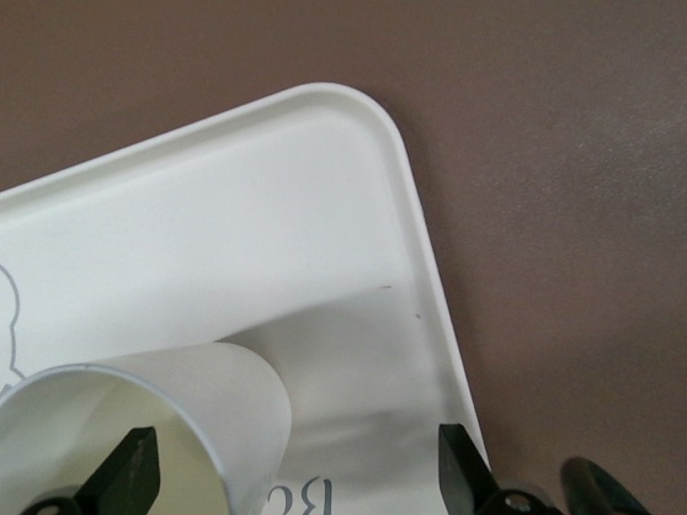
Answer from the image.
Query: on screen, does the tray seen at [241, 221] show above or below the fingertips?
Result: Above.
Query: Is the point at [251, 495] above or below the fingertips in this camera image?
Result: Below.
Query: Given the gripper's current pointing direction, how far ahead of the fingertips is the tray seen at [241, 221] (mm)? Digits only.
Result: 39
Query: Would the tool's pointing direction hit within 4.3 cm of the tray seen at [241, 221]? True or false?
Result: False.
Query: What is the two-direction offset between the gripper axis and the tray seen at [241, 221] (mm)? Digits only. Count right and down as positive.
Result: [-24, -71]
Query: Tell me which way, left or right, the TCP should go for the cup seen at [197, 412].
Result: left
